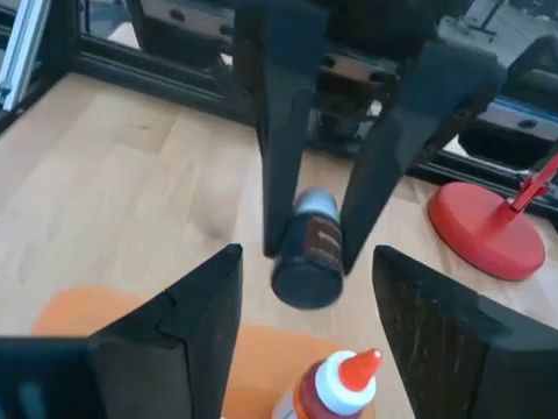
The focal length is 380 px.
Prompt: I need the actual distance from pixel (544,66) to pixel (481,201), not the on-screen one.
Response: About 40.2 cm

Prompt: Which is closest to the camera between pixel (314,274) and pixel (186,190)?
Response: Pixel (314,274)

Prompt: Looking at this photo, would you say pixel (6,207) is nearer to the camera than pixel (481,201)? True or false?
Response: True

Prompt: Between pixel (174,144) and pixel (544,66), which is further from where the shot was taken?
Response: Pixel (174,144)

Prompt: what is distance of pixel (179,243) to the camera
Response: About 32.9 cm

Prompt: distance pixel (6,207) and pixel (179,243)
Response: About 14.0 cm

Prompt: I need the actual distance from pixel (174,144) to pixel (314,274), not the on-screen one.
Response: About 35.9 cm

